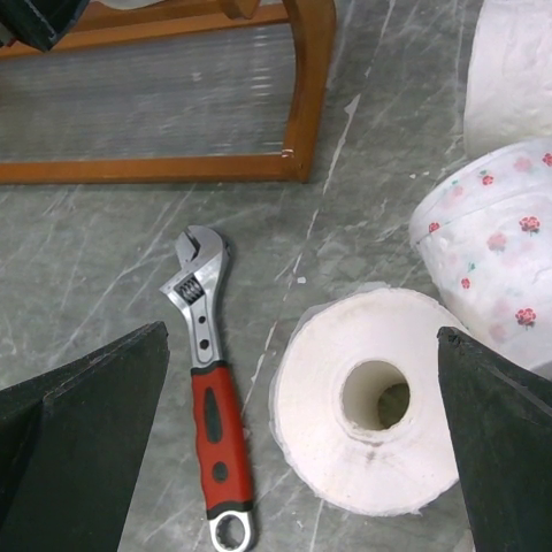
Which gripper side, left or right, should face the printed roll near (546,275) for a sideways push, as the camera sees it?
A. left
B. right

B. right

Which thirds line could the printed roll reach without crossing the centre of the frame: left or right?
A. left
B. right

B. right

